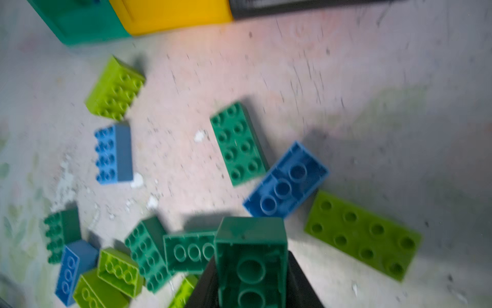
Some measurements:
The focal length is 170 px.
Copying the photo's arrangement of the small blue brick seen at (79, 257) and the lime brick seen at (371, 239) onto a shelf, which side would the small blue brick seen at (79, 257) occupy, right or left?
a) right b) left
b
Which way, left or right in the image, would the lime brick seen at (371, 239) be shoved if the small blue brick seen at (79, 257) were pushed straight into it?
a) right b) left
a
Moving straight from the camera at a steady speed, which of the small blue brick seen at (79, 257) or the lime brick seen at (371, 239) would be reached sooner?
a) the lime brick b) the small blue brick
a
